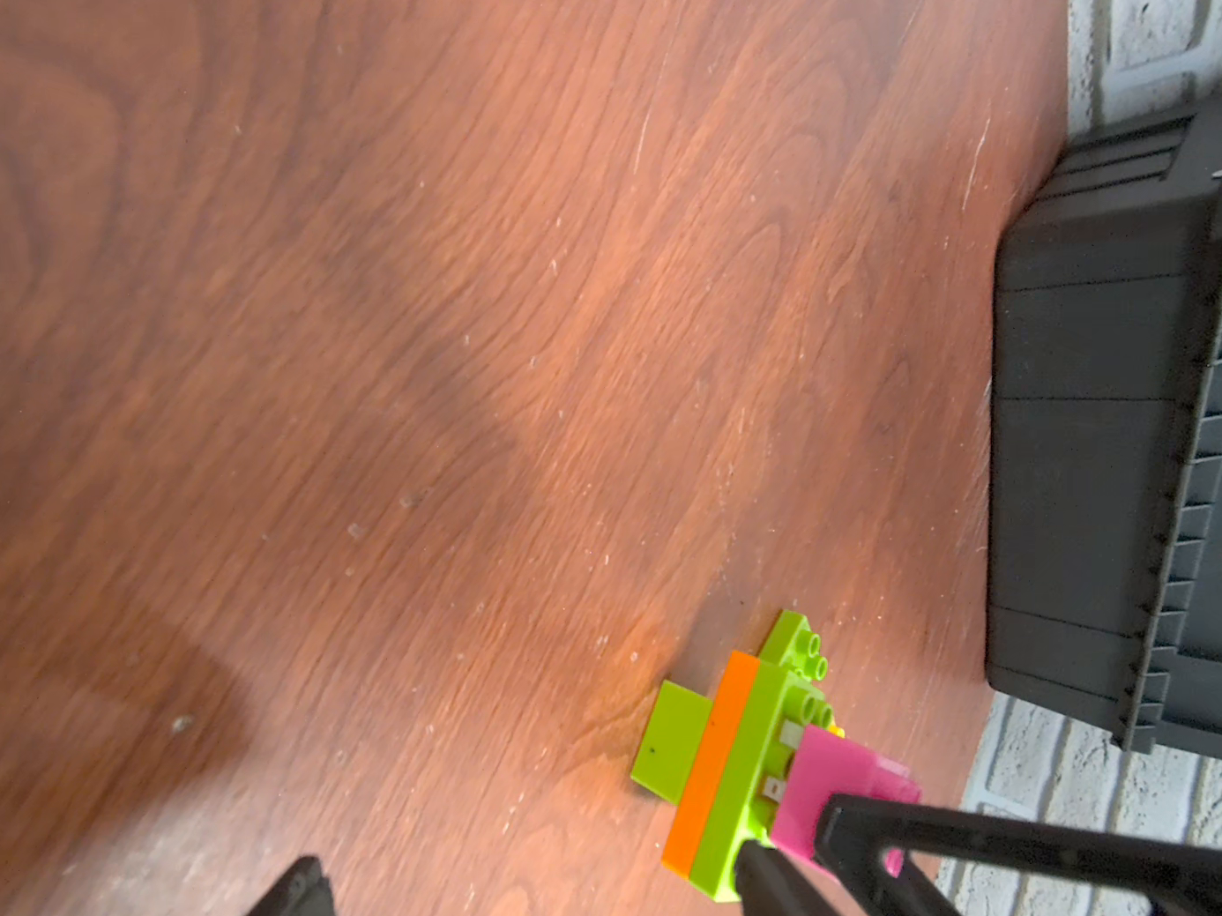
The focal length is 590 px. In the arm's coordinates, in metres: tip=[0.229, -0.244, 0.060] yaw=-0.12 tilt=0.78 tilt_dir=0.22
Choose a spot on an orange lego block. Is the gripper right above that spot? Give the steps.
Orange lego block: pixel (717, 768)
Spot straight below the gripper: (390, 743)
Offset right in the image ≈ 0.091 m
Offset up in the image ≈ -0.032 m
Image right, in the arm's axes = (cos(yaw), sin(yaw)) = (cos(-0.12), sin(-0.12)) = (0.993, -0.120)
Image up, in the arm's axes = (-sin(yaw), cos(yaw)) = (0.120, 0.993)
Move = offset right × image right + offset up × image up = 0.091 × (0.993, -0.120) + (-0.032) × (0.120, 0.993) = (0.087, -0.043) m
New position = tip + move = (0.229, -0.244) + (0.087, -0.043) = (0.316, -0.287) m
Distance to move = √(0.087² + (-0.043)²) = 0.097 m
Lined up (within 0.02 m)? 0.097 ≥ 0.02, so no
